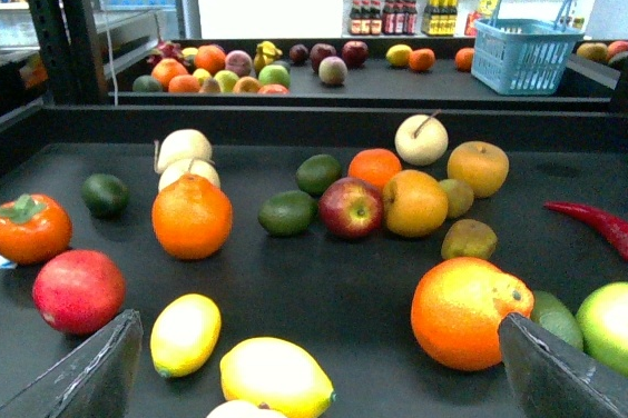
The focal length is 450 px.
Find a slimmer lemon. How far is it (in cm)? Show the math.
Position in the image: (185, 335)
Endpoints: (185, 295), (185, 375)
Span in the image = 375 − 295 = 80 px
Actual span ≈ 7.6 cm
Depth = focal length × actual span ÷ span in the image = 450 × 7.6 ÷ 80 = 42.8 cm
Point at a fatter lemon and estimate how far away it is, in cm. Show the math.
Position in the image: (274, 379)
Endpoints: (222, 358), (335, 397)
Span in the image = √((335 − 222)² + (397 − 358)²) = 120 px
Actual span ≈ 9.6 cm
Depth = focal length × actual span ÷ span in the image = 450 × 9.6 ÷ 120 = 36.0 cm
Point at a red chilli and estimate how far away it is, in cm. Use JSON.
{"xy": [618, 232], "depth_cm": 57.7}
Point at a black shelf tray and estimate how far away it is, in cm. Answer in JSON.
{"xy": [371, 279], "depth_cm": 53.0}
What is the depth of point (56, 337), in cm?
44.3
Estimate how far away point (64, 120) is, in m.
0.890
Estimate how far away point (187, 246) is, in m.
0.538
